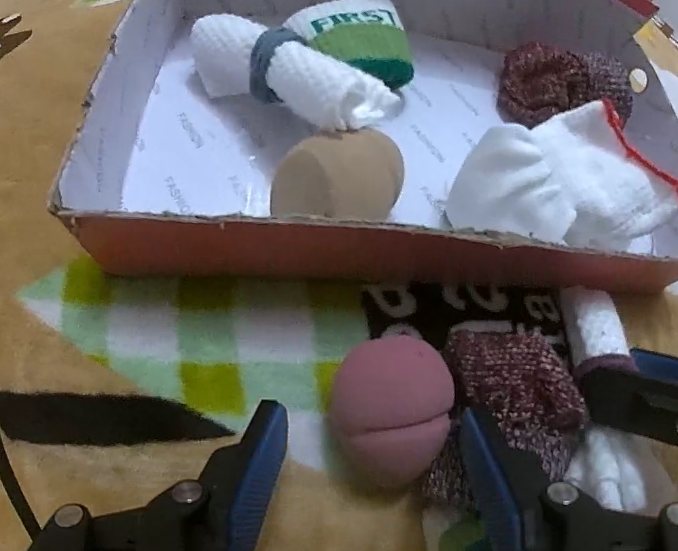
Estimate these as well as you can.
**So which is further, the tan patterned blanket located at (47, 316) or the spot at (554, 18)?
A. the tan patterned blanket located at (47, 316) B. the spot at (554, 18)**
B

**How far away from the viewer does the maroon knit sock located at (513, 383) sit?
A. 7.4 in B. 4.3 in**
B

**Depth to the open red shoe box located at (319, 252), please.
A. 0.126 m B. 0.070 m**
A

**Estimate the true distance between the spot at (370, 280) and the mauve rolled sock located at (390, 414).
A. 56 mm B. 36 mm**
A

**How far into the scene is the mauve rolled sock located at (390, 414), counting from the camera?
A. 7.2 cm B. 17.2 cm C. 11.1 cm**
C

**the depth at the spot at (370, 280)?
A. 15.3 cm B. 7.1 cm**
A

